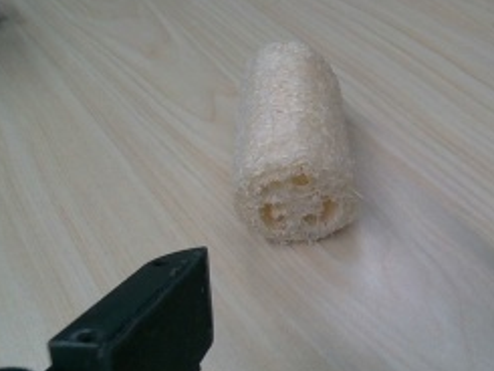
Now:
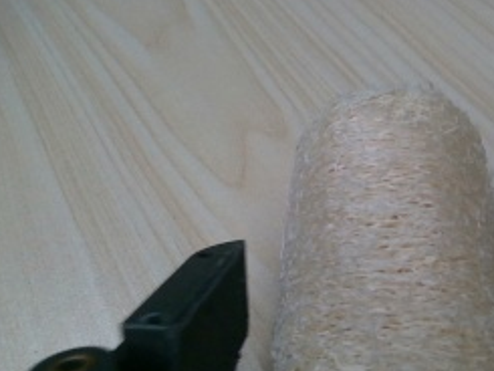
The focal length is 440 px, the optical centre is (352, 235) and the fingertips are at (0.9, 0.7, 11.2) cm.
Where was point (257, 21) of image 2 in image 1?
[215, 39]
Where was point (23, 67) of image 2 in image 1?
[68, 74]
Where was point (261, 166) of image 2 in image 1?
[223, 111]
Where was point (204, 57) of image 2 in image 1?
[184, 60]
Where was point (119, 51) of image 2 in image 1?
[130, 60]
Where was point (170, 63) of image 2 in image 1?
[163, 65]
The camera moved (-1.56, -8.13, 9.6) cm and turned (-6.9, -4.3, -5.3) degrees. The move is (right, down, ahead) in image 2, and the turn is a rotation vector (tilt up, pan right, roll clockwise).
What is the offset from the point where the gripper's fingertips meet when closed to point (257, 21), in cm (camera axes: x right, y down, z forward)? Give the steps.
In image 1: (215, 39)
Lens distortion: small
Corrected for the turn = (215, 39) rotated by (6.9, 4.3, 5.3) degrees = (265, -35)
Parallax in y = -35 − 21 = -56 px
Pixels from centre = -35 − 235 = -270 px
Depth = (focal length × move down − pixels from centre × move ahead) / parallax = (440 × (-8.13) − (-270) × 9.6) / (-56) = (-3577.2 − (-2592)) / (-56) = -985.2 / (-56) = 17.6 cm
Right of the camera = (x − centre x) × depth / focal length = (257 − 352) × 17.6 / 440 = -3.8 cm
Down from the camera = (y − centre y) × depth / focal length = (21 − 235) × 17.6 / 440 = -8.6 cm
Offset = (right, down, depth) − fingertips = (-3.8, -8.6, 17.6) − (0.9, 0.7, 11.2) = (-4.7, -9.3, 6.4) cm
If I closed now, would that point be between the fingertips? no
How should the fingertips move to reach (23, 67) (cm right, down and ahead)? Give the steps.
In image 1: (68, 74)
Lens distortion: small
Corrected for the turn = (68, 74) rotated by (6.9, 4.3, 5.3) degrees = (117, -5)
Parallax in x = 117 − 23 = 94 px
Pixels from centre = 117 − 352 = -235 px
Depth = (focal length × move right − pixels from centre × move ahead) / parallax = (440 × (-1.56) − (-235) × 9.6) / 94 = (-686.4 − (-2256)) / 94 = 1569.6 / 94 = 16.7 cm
Right of the camera ≈ -12.6 cm
Down from the camera ≈ -6.5 cm
Offset = (right, down, depth) − fingertips = (-12.6, -6.5, 16.7) − (0.9, 0.7, 11.2) = (-13.5, -7.2, 5.5) cm
If I closed now, would that point be between the fingertips? no
